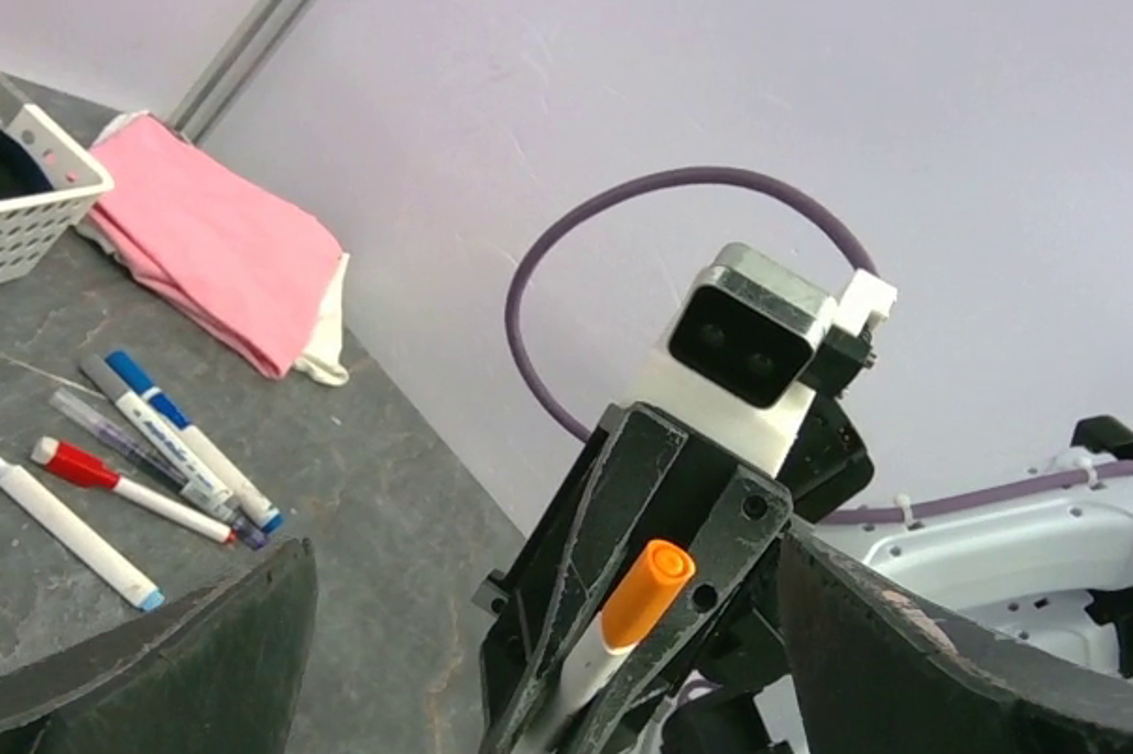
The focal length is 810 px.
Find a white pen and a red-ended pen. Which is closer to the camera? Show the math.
White pen: at (147, 421), depth ≈ 47.3 cm
Red-ended pen: at (70, 464), depth ≈ 40.5 cm
Comparison: 40.5 < 47.3
Closer to the camera: red-ended pen
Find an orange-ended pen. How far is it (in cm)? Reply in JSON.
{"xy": [661, 573], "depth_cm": 18.4}
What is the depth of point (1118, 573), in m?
0.408
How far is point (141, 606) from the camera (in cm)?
38.9
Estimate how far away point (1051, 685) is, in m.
0.079
